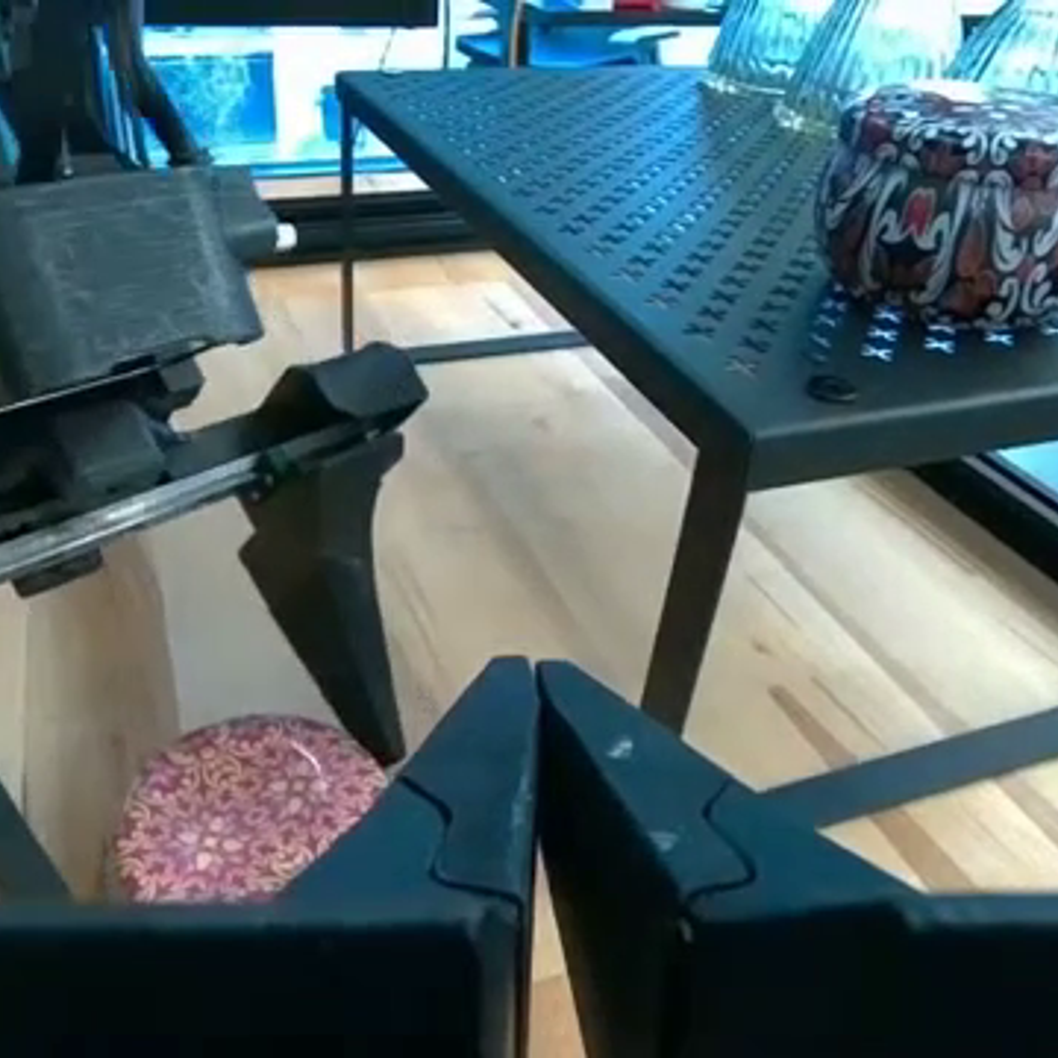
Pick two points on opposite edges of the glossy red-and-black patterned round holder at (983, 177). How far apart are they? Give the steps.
Real size ≈ 5.0 cm
Opposite edges: (948, 324), (1009, 91)
Size in pixels = sqrt((1009 - 948)^2 + (324 - 91)^2) = 241 px
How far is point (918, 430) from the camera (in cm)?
17.4
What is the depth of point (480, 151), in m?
0.307
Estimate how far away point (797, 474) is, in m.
0.171
